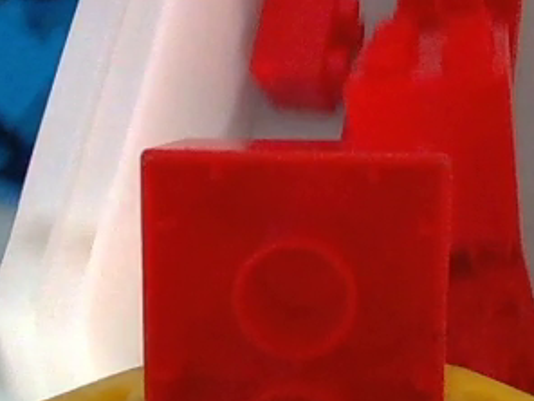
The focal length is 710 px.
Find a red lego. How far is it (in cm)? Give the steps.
Location: (296, 255)
Edge pixels: (147, 361), (442, 361)
Span in the image = 442 - 147 = 295 px
Real span ≈ 2.7 cm
Distance from the camera = focal length × real span / span in the image = 710 × 2.7 / 295 = 6.5 cm
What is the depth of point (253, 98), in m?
0.21
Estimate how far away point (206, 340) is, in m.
0.06
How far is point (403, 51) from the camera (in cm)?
14.2
